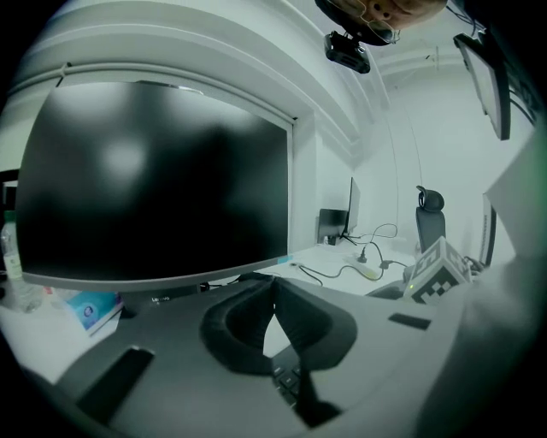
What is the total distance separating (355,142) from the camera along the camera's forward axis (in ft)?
4.702

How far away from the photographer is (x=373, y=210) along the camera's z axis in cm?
133.9

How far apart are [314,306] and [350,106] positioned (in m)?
2.051

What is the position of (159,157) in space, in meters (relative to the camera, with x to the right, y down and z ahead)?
(-0.157, -0.082, 0.134)

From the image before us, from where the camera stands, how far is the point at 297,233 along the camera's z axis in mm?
966

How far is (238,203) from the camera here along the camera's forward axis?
8.47 inches

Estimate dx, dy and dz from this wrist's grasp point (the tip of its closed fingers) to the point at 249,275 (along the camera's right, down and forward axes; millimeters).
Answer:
(-84, 128, 271)

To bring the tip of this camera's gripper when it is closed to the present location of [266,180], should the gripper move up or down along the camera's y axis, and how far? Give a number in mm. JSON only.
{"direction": "up", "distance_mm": 126}

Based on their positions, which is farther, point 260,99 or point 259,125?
point 260,99

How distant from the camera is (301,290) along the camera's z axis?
3.12 inches

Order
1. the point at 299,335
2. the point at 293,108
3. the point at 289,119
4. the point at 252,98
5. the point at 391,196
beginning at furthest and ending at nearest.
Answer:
the point at 391,196 → the point at 289,119 → the point at 293,108 → the point at 252,98 → the point at 299,335

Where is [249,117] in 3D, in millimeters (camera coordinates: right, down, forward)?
(-49, -200, 219)

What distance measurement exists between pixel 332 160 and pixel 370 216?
87.1 centimetres

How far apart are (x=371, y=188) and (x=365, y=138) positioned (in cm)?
69.9

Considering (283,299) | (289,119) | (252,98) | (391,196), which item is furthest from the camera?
(391,196)

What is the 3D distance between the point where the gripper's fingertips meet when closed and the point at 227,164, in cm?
18.7

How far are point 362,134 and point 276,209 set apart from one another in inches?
77.00

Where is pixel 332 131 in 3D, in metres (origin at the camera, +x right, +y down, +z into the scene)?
(0.586, -0.850, 1.073)

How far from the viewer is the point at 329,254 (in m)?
0.657

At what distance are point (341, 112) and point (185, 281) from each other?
163.5 cm

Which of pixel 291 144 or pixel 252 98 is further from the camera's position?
pixel 291 144

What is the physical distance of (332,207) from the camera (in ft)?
3.561

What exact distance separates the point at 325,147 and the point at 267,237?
104.6 cm

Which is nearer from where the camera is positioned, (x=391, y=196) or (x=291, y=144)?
(x=291, y=144)

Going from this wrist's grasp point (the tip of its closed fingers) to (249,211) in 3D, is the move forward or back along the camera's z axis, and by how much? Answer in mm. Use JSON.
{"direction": "forward", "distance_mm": 118}

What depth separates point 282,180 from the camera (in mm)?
278

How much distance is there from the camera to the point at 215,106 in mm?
175
